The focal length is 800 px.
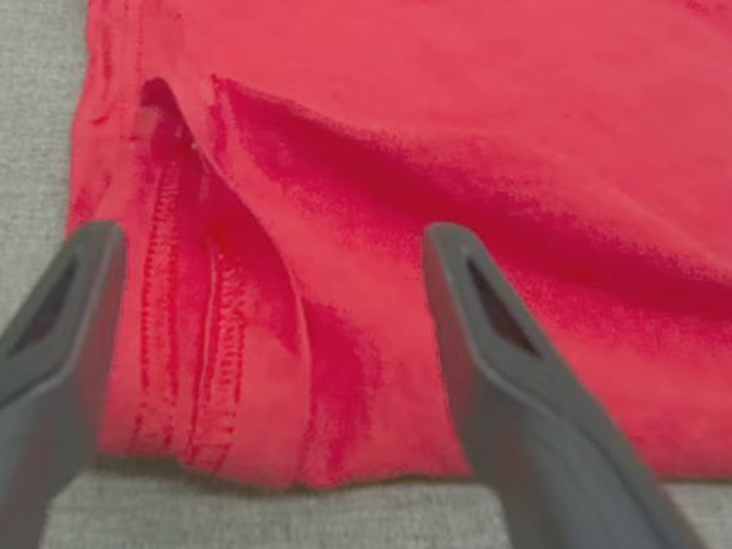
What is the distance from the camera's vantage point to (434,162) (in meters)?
0.161

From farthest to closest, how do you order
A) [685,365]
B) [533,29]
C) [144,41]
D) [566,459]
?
1. [533,29]
2. [144,41]
3. [685,365]
4. [566,459]

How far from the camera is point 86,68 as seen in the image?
0.673ft

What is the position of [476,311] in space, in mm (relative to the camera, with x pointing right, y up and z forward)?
(12, -4, 89)

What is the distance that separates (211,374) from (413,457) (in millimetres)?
37

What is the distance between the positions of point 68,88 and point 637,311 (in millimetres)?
146

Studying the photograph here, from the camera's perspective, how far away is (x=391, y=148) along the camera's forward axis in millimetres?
161

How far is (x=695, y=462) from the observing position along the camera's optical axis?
0.491 feet

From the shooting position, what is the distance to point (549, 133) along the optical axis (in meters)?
0.212

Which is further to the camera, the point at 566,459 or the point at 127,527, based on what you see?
the point at 127,527

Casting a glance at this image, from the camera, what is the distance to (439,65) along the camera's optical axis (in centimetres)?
23.1

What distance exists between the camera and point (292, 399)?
0.133 metres

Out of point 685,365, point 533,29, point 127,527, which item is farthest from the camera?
point 533,29

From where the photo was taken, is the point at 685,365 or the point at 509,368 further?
the point at 685,365

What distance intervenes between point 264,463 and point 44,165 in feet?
0.303

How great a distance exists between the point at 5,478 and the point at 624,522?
0.172ft

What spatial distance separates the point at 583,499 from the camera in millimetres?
71

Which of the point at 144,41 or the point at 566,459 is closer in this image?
the point at 566,459

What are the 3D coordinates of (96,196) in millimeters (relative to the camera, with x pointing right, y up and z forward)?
(-58, 17, 166)

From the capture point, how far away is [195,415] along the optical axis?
0.130 metres

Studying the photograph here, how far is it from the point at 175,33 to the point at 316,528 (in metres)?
0.140

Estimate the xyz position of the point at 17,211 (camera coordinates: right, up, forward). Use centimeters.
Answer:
(-7.5, 1.3, 16.6)
